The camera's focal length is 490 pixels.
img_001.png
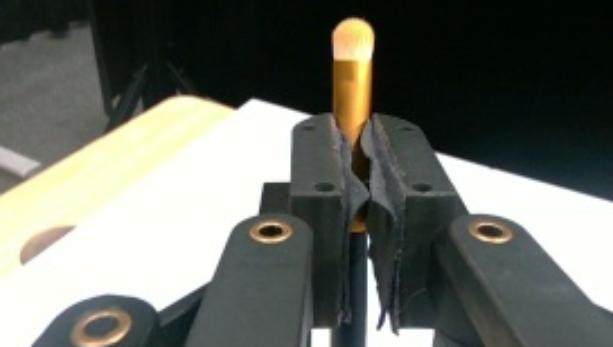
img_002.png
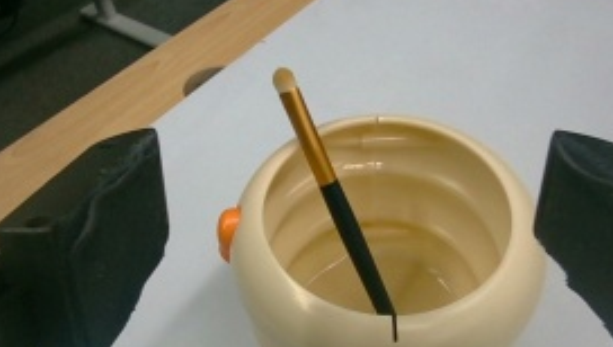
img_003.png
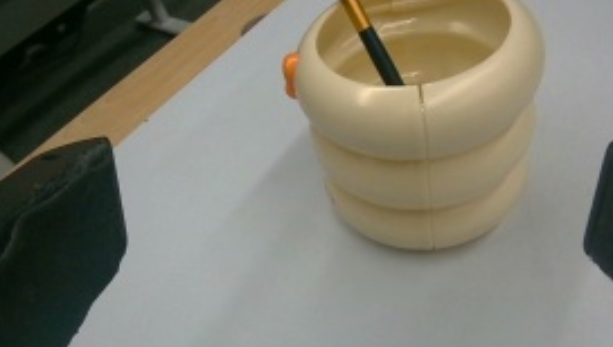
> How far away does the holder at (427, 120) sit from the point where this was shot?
Approx. 17.7 centimeters
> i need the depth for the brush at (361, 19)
Approx. 21.8 centimeters
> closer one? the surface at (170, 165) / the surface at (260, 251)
The surface at (260, 251)
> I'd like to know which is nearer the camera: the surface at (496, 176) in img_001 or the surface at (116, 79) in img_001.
The surface at (496, 176) in img_001
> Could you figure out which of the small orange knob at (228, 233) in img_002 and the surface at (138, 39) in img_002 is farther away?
The surface at (138, 39) in img_002
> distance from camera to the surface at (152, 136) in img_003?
Approx. 35.5 centimeters
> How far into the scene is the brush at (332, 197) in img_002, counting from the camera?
Approx. 17.2 centimeters
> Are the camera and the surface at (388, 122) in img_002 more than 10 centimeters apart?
Yes
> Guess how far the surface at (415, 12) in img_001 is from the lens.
Approx. 87.0 centimeters
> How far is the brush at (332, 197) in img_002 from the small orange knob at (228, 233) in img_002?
Approx. 3.8 centimeters
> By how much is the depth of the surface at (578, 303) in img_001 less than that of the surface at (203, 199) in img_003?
24.1 centimeters
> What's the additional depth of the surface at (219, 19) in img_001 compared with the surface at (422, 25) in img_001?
Approx. 30.4 centimeters
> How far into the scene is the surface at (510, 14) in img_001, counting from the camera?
Approx. 77.6 centimeters
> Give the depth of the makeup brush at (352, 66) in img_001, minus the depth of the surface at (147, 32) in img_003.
-170.4 centimeters
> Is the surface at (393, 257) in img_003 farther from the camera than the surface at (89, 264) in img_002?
Yes
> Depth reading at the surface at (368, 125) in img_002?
Approx. 18.9 centimeters
